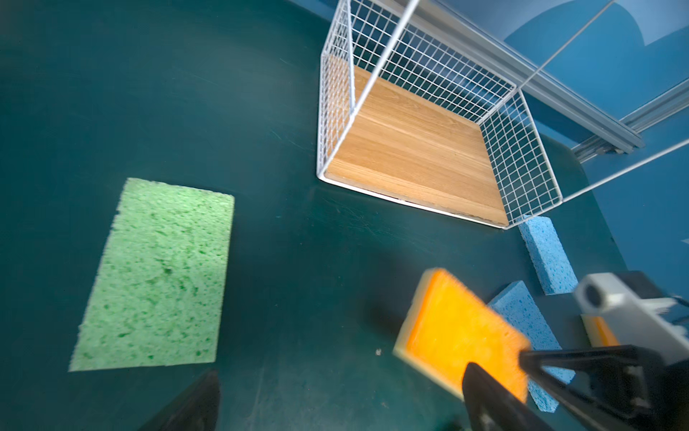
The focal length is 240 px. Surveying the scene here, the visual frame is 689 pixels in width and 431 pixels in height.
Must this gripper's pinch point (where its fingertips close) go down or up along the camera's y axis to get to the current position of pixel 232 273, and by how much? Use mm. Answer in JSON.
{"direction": "up", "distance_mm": 23}

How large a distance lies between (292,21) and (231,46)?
0.366 feet

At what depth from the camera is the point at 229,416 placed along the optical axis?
16.1 cm

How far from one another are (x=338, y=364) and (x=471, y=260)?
21.4cm

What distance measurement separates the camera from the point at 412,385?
22.2 cm

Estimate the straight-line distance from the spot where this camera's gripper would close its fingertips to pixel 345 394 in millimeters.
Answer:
122

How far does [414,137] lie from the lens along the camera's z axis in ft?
1.08

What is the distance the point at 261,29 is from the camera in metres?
0.30

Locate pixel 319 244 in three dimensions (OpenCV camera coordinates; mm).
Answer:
(-20, 7, 231)

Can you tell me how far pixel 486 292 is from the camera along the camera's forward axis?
30.1 centimetres

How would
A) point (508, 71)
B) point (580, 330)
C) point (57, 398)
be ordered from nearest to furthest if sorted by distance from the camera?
point (57, 398) < point (580, 330) < point (508, 71)

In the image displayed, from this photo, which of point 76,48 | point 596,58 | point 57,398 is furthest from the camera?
point 596,58

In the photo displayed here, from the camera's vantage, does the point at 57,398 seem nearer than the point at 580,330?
Yes

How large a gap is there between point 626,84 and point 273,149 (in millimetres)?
678

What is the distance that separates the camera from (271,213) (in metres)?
0.22

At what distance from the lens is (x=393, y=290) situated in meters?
0.25

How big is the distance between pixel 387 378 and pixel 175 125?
281 millimetres

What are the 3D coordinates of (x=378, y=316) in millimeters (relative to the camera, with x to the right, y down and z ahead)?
(37, 71, 231)

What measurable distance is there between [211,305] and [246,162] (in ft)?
0.42

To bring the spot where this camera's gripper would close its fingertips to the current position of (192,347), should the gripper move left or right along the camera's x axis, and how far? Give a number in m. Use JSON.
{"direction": "left", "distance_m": 0.091}

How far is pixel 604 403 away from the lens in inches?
7.00

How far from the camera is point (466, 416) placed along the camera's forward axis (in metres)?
0.23

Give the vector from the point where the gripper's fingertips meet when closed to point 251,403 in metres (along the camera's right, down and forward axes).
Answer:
(-0.061, 0.058, 0.075)

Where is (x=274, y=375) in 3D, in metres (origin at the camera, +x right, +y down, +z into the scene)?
(-0.049, 0.096, 0.180)

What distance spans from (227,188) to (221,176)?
0.01 meters

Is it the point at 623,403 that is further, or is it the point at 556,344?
the point at 556,344

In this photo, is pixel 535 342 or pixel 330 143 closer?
pixel 330 143
